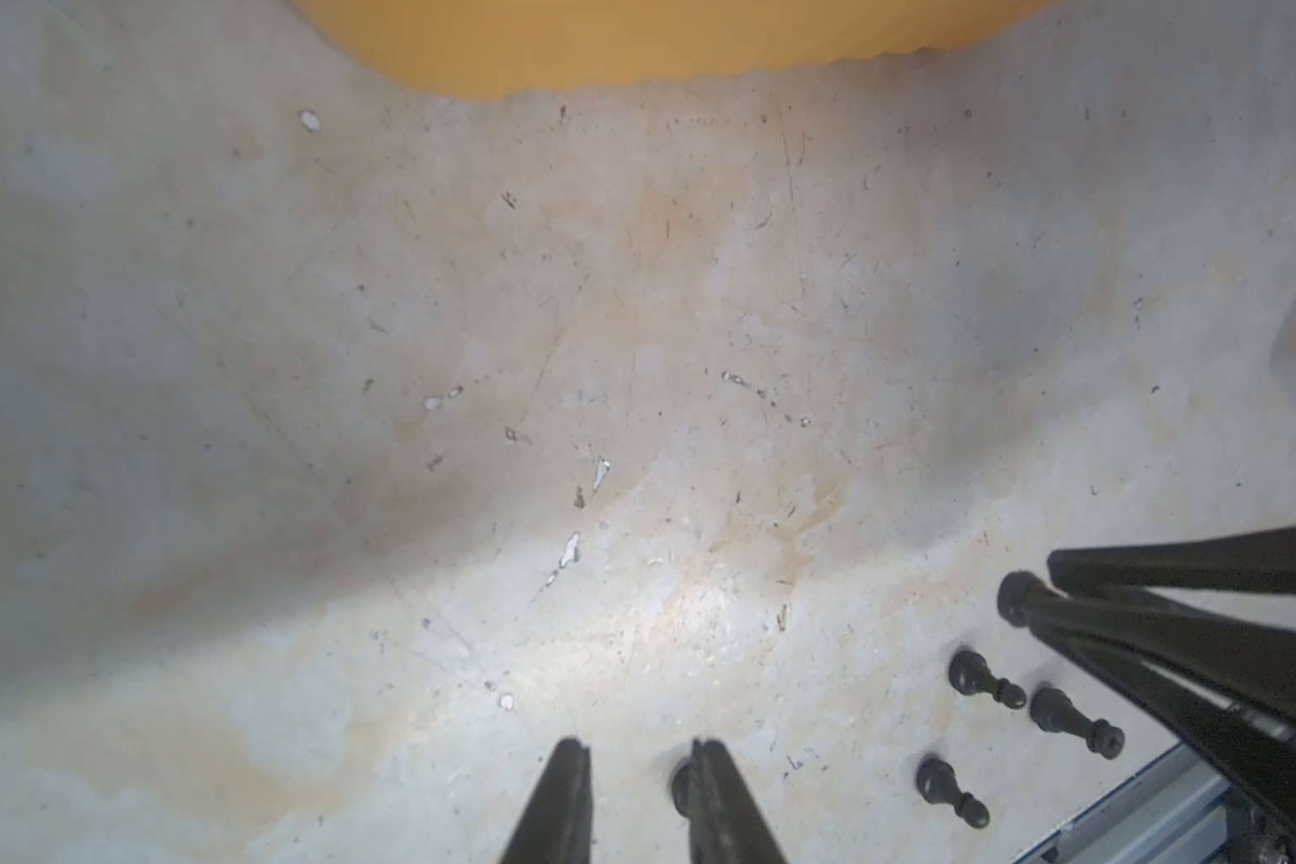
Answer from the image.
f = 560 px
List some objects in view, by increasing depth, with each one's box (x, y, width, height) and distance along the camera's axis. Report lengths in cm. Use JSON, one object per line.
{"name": "black chess piece", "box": [916, 756, 74, 73], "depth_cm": 20.8}
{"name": "black chess piece", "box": [948, 649, 79, 61], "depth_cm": 20.9}

